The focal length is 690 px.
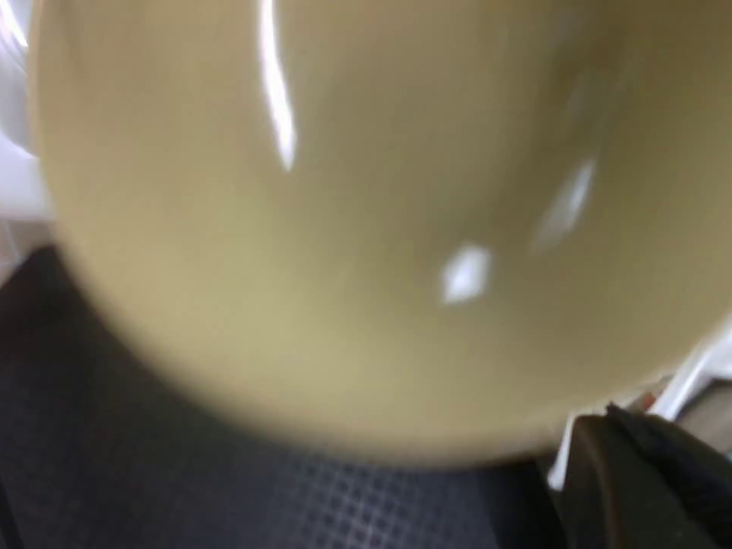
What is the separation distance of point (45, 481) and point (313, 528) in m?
0.149

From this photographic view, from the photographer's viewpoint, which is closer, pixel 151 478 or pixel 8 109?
pixel 8 109

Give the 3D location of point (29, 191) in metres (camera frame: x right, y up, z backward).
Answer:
(-0.129, 0.032, -0.267)

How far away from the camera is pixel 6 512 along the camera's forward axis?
359mm

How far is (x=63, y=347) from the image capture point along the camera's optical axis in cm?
38.7

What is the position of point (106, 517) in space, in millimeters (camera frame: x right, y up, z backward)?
(-140, -131, -373)

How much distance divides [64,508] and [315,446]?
139 millimetres

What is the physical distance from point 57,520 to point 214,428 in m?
0.092

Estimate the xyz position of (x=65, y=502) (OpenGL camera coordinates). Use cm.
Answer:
(-16.1, -12.2, -36.9)

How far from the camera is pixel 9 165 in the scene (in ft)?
0.878

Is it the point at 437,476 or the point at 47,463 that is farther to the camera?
the point at 437,476

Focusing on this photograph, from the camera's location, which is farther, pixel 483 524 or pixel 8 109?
pixel 483 524

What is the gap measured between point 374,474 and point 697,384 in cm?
20.8

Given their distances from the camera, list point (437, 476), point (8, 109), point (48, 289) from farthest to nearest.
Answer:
1. point (437, 476)
2. point (48, 289)
3. point (8, 109)

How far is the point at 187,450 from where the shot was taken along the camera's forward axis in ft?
1.284

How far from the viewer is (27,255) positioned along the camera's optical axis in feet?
1.294

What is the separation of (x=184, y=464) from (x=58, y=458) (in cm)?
6.6

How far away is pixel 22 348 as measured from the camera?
15.02 inches

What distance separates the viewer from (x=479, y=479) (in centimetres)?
44.0

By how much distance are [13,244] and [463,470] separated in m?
0.300

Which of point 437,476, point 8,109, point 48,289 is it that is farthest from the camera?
point 437,476

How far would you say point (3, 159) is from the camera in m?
0.268

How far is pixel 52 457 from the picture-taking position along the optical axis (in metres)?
0.373
